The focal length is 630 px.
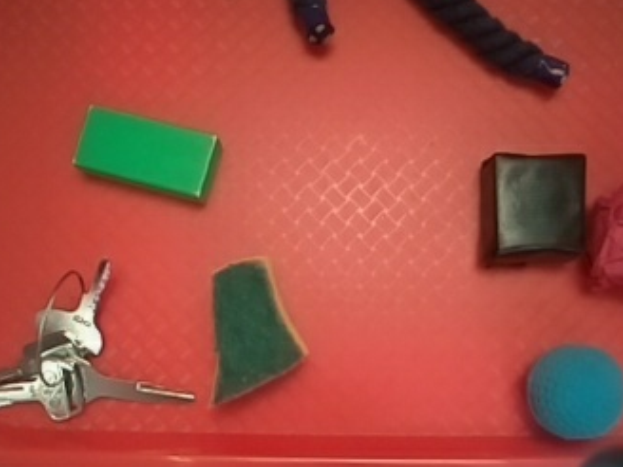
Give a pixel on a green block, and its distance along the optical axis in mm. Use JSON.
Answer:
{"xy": [151, 156], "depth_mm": 309}

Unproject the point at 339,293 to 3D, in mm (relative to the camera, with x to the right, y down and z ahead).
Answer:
(13, 28, 300)

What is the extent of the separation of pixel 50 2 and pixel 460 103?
0.22 metres

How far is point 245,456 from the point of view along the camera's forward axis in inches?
10.73

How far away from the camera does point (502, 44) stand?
12.29 inches

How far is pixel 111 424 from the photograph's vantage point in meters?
0.29

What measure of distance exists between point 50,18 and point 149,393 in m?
0.20

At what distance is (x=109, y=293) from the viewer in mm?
305

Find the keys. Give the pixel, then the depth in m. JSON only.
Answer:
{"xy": [63, 363], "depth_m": 0.291}

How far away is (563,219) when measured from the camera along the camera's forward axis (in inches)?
11.29

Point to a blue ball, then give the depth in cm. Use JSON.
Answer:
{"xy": [578, 390], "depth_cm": 26.9}

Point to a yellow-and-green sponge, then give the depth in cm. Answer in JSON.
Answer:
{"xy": [255, 331], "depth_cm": 26.6}

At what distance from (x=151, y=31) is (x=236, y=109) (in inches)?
2.42

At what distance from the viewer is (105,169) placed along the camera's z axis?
310 mm

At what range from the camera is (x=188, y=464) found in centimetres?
27.2

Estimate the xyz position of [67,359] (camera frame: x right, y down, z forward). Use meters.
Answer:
(-0.115, 0.058, 0.291)

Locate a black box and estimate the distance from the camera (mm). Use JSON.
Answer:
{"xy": [532, 207], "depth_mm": 288}

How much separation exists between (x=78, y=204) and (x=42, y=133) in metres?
0.04

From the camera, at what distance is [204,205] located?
312mm
